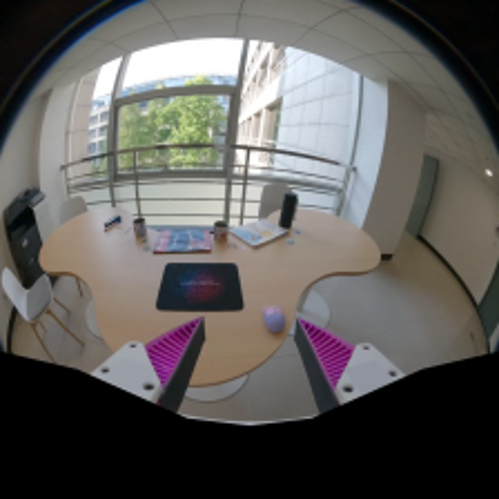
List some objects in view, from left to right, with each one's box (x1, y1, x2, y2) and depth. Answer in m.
1. cup: [134, 216, 147, 238], 0.912 m
2. magazine: [154, 229, 212, 254], 0.914 m
3. black mouse pad: [156, 263, 243, 312], 0.679 m
4. cup: [214, 221, 227, 241], 0.926 m
5. magazine: [229, 218, 287, 247], 1.094 m
6. white chair: [258, 183, 330, 327], 1.655 m
7. purple computer mouse: [263, 305, 285, 332], 0.573 m
8. black cylindrical bottle: [278, 192, 299, 229], 1.090 m

